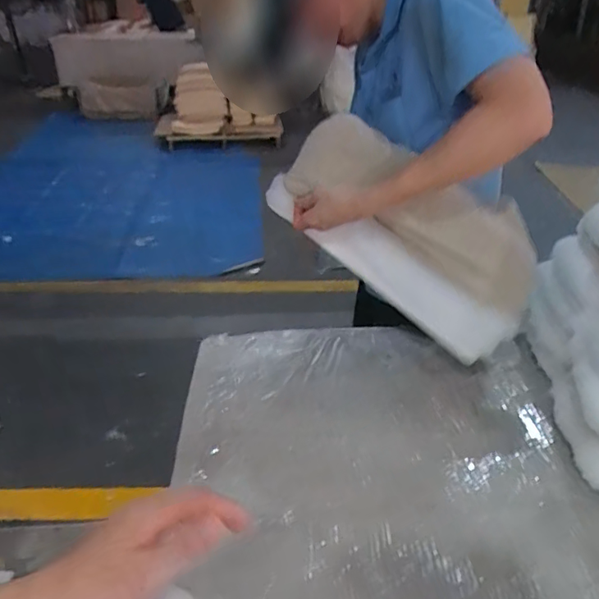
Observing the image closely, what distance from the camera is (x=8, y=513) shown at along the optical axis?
1.588 meters

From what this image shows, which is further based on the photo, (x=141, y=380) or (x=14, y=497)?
(x=141, y=380)

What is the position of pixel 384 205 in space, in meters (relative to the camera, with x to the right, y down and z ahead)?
(0.131, -0.145, 0.799)

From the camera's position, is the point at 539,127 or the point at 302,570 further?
the point at 539,127

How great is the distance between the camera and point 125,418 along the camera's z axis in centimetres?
189.6

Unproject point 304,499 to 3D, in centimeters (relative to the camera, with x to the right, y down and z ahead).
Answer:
(0.8, 29.5, 76.5)

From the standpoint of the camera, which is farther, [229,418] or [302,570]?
[229,418]

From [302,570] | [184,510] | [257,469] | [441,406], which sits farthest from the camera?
[441,406]

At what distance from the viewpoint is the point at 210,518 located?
39.1cm

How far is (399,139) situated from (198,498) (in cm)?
72.3

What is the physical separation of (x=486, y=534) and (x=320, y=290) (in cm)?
197.7

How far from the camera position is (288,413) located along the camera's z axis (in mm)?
878

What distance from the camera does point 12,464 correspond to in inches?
66.82

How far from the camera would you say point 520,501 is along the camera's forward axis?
0.731 metres

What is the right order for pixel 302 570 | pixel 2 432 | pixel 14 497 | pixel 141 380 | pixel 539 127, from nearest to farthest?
pixel 302 570 → pixel 539 127 → pixel 14 497 → pixel 2 432 → pixel 141 380

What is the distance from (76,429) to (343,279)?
1417 mm

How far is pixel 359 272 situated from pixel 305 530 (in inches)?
16.97

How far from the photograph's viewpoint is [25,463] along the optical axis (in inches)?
66.88

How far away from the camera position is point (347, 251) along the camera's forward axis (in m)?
0.887

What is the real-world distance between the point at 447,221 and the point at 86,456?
145.7 cm

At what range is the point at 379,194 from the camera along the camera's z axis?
78.3cm

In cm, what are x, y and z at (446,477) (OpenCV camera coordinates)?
(22.0, 26.5, 77.4)

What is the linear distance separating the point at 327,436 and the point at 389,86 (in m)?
0.619
